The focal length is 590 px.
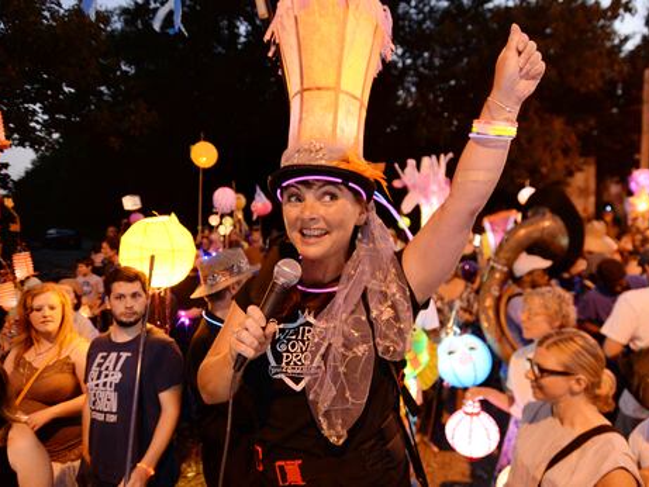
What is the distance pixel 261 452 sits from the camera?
1.95 meters

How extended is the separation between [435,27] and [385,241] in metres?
17.6

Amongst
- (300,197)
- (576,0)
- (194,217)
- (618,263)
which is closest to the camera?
(300,197)

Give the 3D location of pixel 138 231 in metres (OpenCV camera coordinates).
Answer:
(-1.32, -0.08, 4.15)

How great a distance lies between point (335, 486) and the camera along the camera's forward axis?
1.84 meters

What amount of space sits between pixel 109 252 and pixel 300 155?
8.77m

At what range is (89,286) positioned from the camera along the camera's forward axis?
26.5 feet

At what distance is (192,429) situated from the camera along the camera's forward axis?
6.33 meters

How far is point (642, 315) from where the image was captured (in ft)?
12.4

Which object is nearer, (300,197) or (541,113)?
(300,197)

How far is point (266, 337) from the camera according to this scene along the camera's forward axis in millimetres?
1568

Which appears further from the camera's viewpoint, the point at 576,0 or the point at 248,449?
the point at 576,0

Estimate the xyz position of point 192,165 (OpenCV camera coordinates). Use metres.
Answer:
(-4.36, -2.58, 19.35)

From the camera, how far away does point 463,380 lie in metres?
4.52

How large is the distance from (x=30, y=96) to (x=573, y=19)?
14.6 m

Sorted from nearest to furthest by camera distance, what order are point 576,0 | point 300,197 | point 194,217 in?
point 300,197 < point 576,0 < point 194,217

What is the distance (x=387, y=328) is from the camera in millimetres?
1857

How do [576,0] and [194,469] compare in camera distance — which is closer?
[194,469]

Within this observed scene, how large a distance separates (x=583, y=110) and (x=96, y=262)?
1776 cm

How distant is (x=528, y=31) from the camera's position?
16.6 m

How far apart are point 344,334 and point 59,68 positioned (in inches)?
456

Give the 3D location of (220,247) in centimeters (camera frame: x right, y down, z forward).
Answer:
(-200, 7, 1129)

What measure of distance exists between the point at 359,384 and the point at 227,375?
415mm
